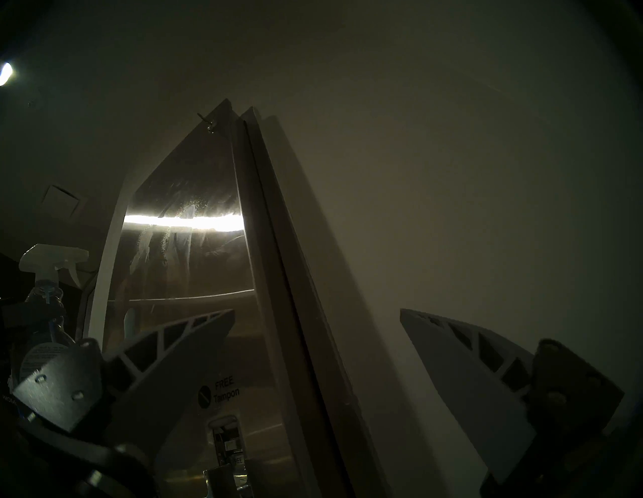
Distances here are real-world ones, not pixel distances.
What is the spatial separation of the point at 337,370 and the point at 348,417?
33 millimetres

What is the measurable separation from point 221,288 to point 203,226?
0.297 feet

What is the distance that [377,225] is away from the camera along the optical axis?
0.22 metres

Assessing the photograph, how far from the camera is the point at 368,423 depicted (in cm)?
15.5

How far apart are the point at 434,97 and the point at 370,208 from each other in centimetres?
15.0

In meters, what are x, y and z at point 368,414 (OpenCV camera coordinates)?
(0.036, 0.116, 0.157)

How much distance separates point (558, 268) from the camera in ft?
0.43

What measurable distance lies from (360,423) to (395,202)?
0.18 meters

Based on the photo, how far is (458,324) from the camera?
3.17 inches

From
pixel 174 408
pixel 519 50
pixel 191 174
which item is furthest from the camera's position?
pixel 191 174

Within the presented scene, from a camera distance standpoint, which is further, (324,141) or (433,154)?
(324,141)

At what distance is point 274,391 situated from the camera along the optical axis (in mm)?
140

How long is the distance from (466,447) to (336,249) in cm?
17.6

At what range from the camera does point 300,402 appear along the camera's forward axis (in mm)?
149

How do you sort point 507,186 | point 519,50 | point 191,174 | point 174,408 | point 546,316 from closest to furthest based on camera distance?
point 174,408 < point 546,316 < point 507,186 < point 519,50 < point 191,174

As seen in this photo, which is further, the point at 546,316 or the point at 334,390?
the point at 334,390

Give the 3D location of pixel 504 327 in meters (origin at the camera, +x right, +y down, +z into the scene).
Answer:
(0.118, 0.051, 0.138)

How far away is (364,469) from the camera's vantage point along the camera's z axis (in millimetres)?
140

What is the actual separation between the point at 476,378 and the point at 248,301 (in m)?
0.15

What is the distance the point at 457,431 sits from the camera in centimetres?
12.7

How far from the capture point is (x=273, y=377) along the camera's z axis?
0.14 metres

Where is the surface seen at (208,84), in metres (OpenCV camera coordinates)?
(-0.381, -0.568, 0.773)

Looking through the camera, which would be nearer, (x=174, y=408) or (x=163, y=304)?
(x=174, y=408)
